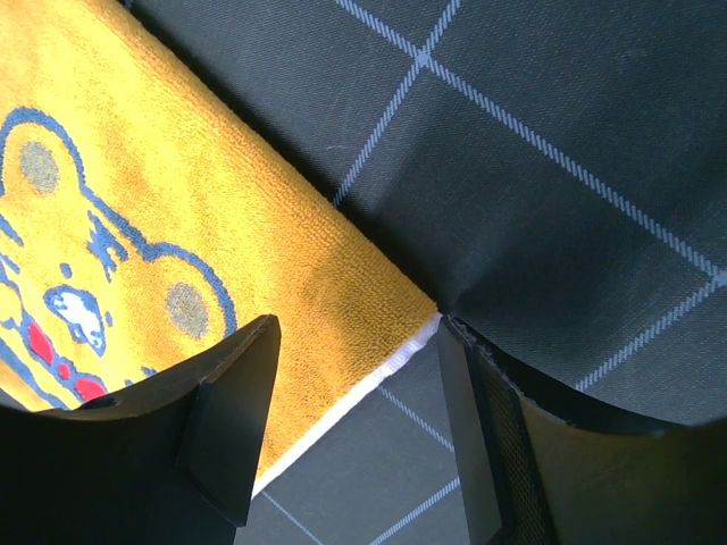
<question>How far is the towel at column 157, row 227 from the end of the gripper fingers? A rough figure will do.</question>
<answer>approx. 100 millimeters</answer>
